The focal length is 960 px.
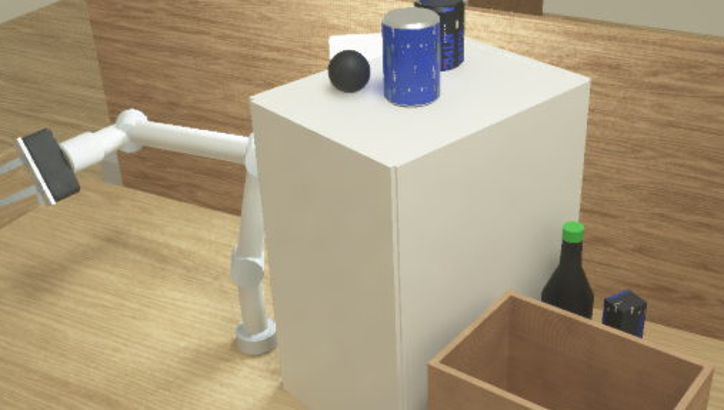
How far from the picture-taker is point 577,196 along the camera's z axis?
1374mm

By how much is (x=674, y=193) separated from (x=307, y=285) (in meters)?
0.681

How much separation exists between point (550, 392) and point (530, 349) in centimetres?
7.2

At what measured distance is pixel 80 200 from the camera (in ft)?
6.842

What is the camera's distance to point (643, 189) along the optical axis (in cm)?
163.6

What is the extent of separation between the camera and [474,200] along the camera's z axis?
3.978 ft

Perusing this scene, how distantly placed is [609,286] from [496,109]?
0.669 m

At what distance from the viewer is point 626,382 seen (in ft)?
4.127

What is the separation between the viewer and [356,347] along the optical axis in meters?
1.294

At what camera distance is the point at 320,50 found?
184.5cm

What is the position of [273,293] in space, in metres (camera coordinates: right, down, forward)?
(-0.131, 0.131, 1.421)

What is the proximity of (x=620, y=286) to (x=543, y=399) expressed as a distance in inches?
17.89

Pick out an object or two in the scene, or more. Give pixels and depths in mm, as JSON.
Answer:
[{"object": "ball", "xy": [349, 70], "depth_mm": 1247}, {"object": "can", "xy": [410, 56], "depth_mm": 1197}]

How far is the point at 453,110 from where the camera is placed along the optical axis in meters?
1.222

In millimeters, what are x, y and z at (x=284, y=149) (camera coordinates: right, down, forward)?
(-99, -72, 1251)
